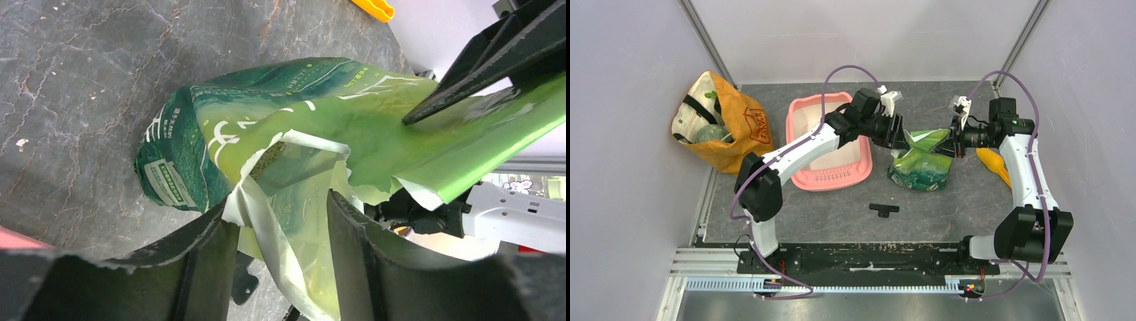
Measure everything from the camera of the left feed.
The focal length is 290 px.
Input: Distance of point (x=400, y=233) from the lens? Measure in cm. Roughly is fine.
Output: about 55 centimetres
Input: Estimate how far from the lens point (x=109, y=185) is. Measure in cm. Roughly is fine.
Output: about 27 centimetres
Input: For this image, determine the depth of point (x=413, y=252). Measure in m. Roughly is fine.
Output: about 0.07 metres
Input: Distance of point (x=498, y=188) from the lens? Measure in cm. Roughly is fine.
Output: about 38 centimetres
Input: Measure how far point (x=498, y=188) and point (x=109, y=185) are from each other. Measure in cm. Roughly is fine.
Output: about 46 centimetres
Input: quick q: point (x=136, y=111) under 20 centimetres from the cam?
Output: no
